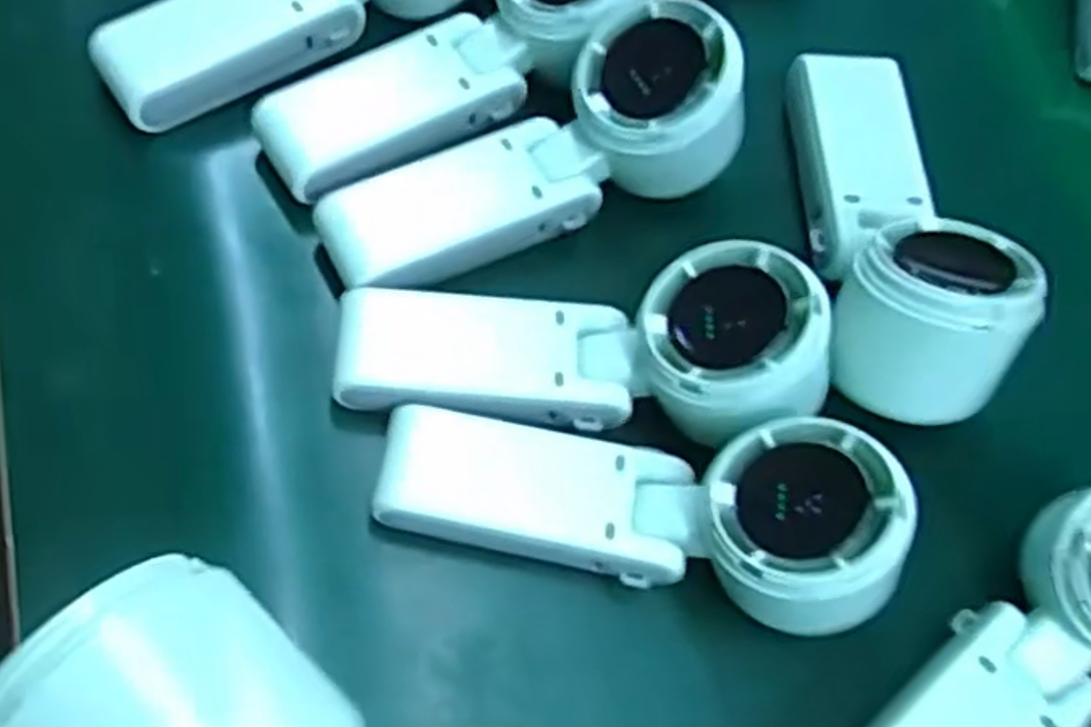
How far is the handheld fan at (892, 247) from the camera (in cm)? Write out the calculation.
Endpoints: (889, 57), (950, 424)
Real size ≈ 13.8 cm
Size in pixels = √((950 - 889)² + (424 - 57)²) = 372 px
Focal length ≈ 950 px
Depth = focal length · real size / size in pixels = 950 · 13.8 / 372 = 35.2 cm
